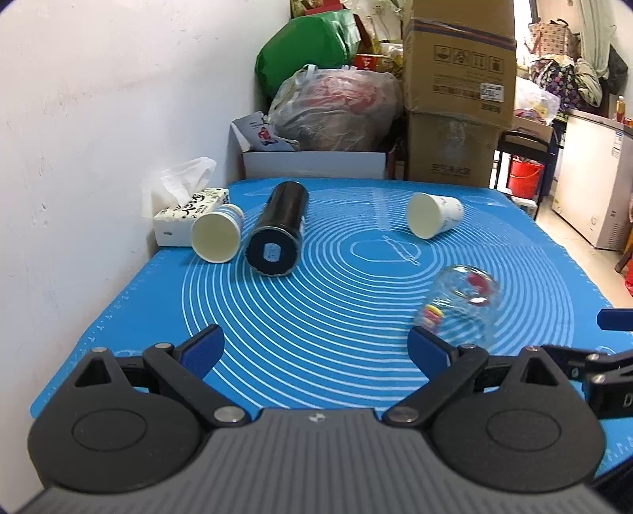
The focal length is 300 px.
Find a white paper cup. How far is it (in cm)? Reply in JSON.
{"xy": [431, 214], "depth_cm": 40.8}
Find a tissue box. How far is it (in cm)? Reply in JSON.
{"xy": [172, 223], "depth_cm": 40.5}
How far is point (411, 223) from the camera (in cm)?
44.7
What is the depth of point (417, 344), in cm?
12.6
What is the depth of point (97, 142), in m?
0.283
